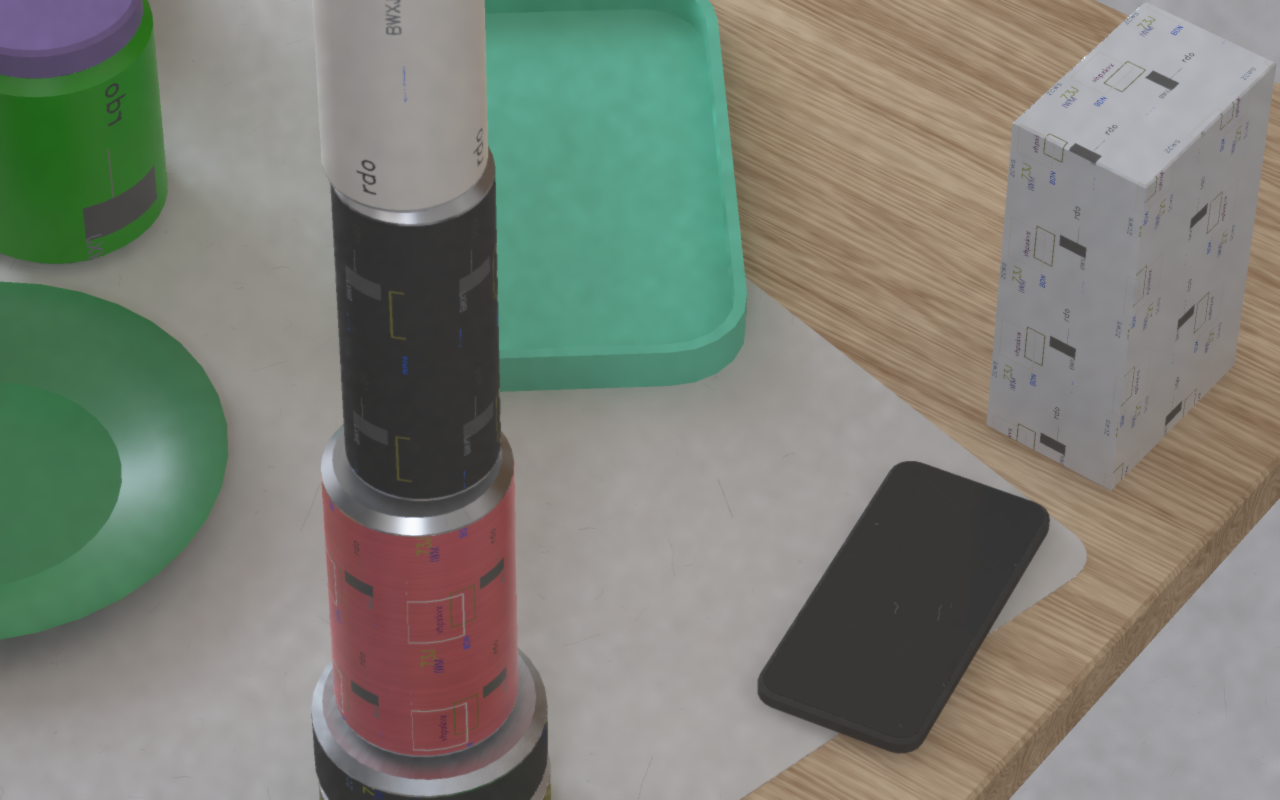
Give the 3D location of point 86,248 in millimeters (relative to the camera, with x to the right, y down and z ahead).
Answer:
(-231, -63, 1862)

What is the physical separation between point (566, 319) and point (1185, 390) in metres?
0.256

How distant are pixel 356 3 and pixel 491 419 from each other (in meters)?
0.197

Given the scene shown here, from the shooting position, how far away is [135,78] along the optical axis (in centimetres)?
182.3

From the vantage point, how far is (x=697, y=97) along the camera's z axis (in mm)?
1947

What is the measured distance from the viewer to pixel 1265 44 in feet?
10.371

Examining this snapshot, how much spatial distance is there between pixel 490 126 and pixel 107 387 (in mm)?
226

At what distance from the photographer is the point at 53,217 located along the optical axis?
1847 millimetres

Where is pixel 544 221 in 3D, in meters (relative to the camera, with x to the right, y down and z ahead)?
(-0.040, -0.075, 1.890)

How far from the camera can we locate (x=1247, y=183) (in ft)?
5.754

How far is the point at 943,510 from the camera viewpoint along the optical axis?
1763 mm

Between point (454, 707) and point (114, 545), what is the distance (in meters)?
0.232

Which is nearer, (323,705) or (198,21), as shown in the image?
(323,705)

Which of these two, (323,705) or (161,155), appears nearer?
(323,705)

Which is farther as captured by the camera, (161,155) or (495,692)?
(161,155)

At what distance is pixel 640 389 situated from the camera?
1.822 m

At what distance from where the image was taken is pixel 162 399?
1797 mm
